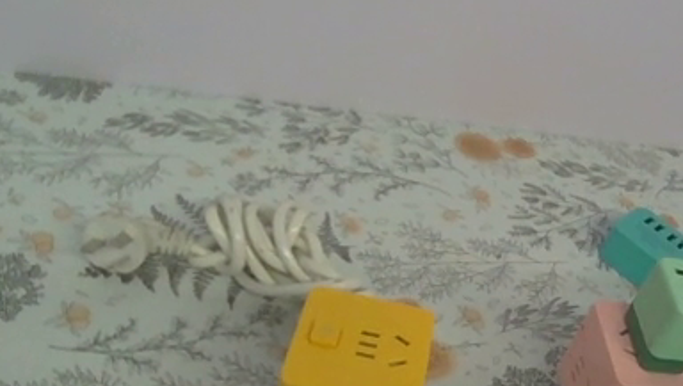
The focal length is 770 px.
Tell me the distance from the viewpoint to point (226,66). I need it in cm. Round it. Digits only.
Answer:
61
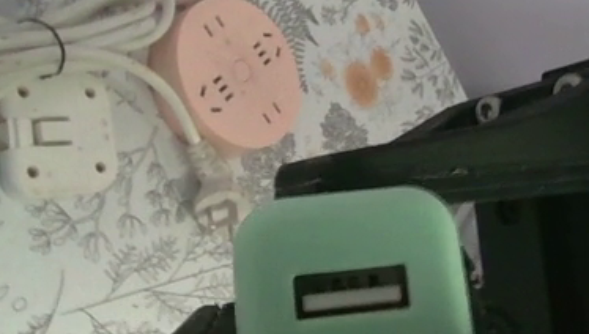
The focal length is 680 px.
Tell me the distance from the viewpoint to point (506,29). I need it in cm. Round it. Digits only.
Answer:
69
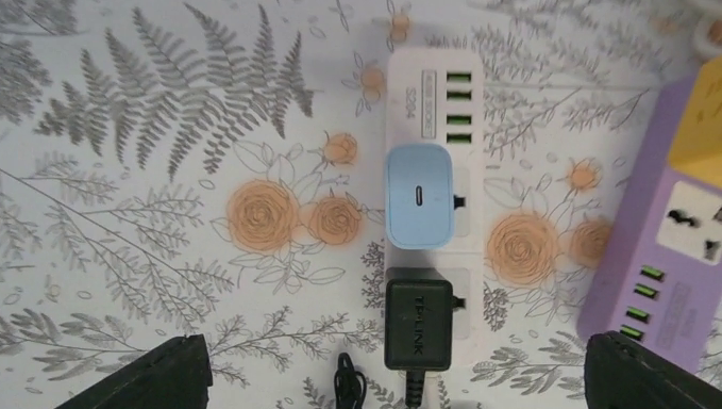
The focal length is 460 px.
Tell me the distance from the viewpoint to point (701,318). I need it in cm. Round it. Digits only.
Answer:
22
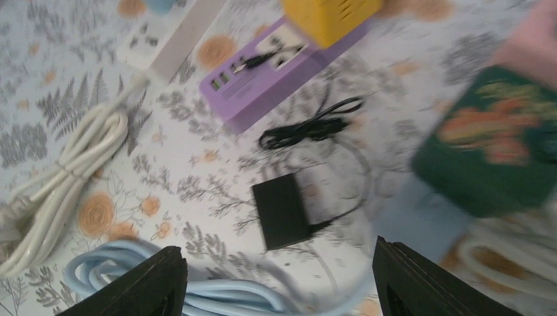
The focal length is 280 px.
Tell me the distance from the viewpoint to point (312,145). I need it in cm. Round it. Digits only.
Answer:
24
